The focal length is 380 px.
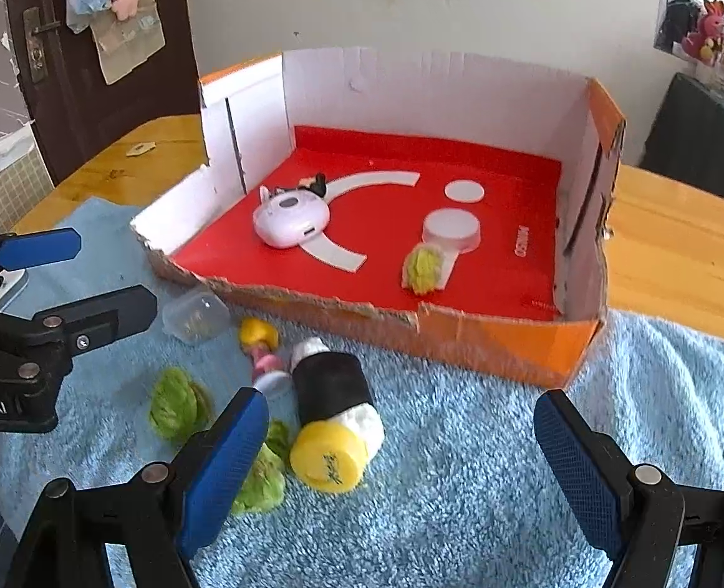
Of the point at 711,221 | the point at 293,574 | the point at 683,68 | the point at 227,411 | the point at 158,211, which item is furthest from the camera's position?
the point at 683,68

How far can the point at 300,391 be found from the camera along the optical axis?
16.9 centimetres

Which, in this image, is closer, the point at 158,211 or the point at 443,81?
the point at 158,211

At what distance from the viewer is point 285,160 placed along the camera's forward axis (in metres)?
0.36

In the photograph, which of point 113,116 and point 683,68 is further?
point 113,116

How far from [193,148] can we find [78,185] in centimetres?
19.8

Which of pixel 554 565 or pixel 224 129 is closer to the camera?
pixel 554 565

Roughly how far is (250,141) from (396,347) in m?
0.23

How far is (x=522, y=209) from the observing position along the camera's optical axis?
275 mm

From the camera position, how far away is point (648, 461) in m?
0.13

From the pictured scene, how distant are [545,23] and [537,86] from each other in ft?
3.27

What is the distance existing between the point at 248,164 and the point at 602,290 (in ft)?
0.96

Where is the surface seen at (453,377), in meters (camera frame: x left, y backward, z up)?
(-0.045, -0.183, -0.041)

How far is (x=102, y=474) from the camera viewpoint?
0.15 metres

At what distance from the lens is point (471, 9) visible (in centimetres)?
91.8

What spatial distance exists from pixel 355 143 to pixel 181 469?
328 millimetres

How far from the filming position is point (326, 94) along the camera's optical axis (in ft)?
1.06

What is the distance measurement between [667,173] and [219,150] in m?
1.21

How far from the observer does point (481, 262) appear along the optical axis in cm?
23.5

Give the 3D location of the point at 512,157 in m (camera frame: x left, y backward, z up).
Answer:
(-0.125, -0.292, 0.116)

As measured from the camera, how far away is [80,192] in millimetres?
411

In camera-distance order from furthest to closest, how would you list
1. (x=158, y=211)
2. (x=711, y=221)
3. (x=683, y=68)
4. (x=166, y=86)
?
1. (x=166, y=86)
2. (x=683, y=68)
3. (x=711, y=221)
4. (x=158, y=211)

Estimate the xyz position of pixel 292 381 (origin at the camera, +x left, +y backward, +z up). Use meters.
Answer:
(0.034, -0.181, -0.042)
